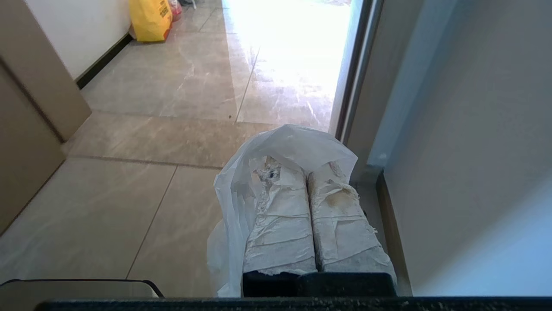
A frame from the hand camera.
In this image, the depth of the yellow bag located at column 151, row 19 is roughly 152.8 centimeters.
From the viewpoint, the spot at pixel column 435, row 117 is farther than the spot at pixel column 486, row 85 by approximately 15.4 centimeters.
In camera coordinates, the spot at pixel column 214, row 39 has a depth of 166.9 centimeters.
Weighing the spot at pixel column 519, row 130 against the spot at pixel column 386, row 210 for camera distance, the nearer is the spot at pixel column 519, row 130.
From the viewpoint of this photo, the spot at pixel column 100, row 83 is 134.2 centimeters away.
The z-distance from the camera to the spot at pixel column 485, row 23 is 46.5 centimeters.
